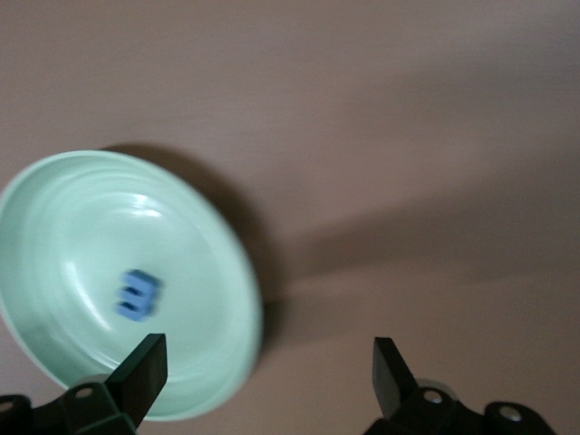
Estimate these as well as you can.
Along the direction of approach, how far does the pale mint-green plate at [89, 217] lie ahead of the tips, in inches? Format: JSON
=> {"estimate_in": 3.4}
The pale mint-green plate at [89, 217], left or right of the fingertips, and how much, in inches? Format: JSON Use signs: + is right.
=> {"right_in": -5.2}
